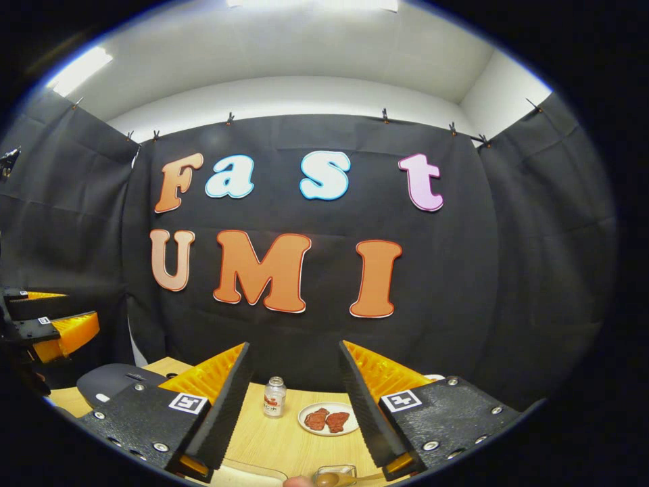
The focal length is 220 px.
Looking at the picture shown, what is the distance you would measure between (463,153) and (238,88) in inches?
52.22

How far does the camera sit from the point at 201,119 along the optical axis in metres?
0.871

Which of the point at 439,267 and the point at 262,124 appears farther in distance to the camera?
the point at 262,124

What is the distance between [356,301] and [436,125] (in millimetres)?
1104

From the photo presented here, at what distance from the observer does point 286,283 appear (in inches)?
28.61

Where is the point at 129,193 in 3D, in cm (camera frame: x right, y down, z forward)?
(-100.0, -31.0, 75.7)

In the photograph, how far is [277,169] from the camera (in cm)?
79.1

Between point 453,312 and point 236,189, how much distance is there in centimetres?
100.2

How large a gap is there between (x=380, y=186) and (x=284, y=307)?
605 mm

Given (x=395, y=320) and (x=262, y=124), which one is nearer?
(x=395, y=320)

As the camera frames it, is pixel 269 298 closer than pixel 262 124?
Yes

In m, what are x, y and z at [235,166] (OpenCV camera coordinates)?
(-0.359, -0.367, 0.794)

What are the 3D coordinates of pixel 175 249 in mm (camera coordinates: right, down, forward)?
(-620, 28, 753)

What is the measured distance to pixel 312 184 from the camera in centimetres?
77.8

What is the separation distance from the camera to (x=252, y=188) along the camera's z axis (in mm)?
783

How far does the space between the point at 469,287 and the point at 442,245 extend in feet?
0.750

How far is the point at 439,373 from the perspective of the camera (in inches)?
25.50

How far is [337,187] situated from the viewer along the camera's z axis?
2.536 ft

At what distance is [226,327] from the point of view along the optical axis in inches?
28.17

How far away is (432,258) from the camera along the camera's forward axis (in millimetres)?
721

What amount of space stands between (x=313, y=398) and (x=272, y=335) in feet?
1.043
